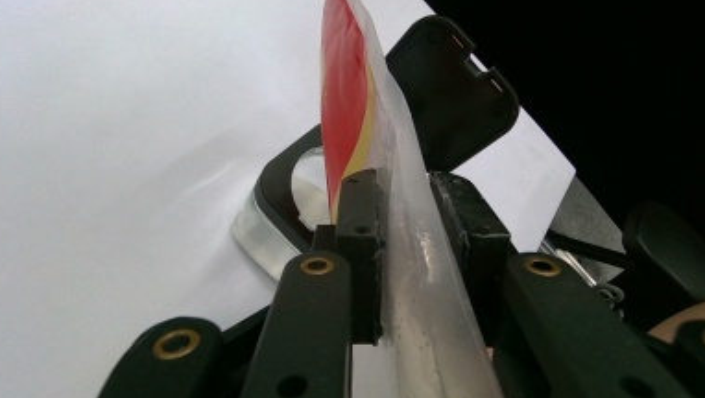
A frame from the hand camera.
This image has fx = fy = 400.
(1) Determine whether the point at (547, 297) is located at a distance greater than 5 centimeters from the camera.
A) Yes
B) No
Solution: A)
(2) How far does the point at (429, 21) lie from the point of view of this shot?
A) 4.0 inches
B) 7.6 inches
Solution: B)
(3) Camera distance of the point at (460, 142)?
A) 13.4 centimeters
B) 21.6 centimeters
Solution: B)
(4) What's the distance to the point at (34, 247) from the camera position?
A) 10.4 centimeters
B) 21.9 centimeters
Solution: B)
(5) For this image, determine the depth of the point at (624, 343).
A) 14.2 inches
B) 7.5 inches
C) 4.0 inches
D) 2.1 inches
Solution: D)
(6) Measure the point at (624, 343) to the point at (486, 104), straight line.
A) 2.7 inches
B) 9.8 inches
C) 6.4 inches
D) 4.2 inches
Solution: C)
